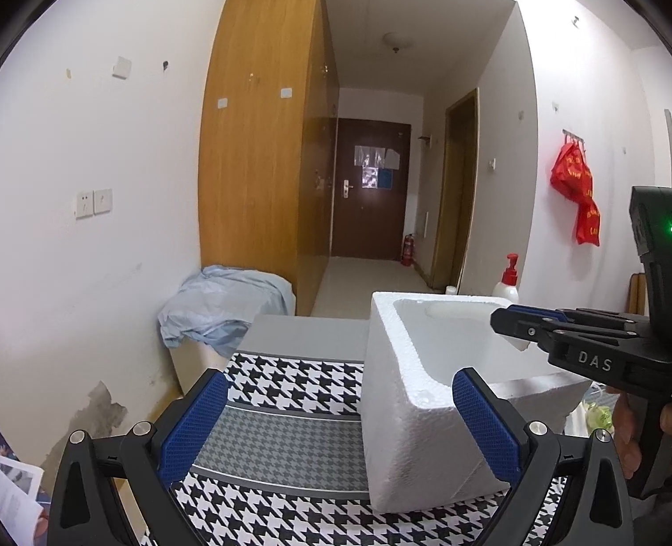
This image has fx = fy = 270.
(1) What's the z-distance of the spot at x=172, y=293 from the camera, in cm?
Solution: about 119.0 centimeters
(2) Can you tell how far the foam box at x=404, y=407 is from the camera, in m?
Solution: about 0.143 meters
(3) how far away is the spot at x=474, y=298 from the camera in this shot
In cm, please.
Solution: about 29.1 centimeters
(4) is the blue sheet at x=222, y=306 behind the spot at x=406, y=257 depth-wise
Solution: no
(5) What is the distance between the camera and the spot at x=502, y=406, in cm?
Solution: about 7.2 centimeters
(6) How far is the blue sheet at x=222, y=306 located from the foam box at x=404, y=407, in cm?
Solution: about 112.5 centimeters
